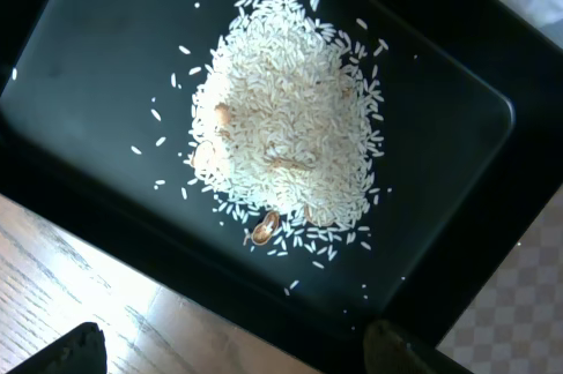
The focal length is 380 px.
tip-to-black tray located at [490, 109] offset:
right: 14.4 cm, up: 3.1 cm, forward: 14.0 cm
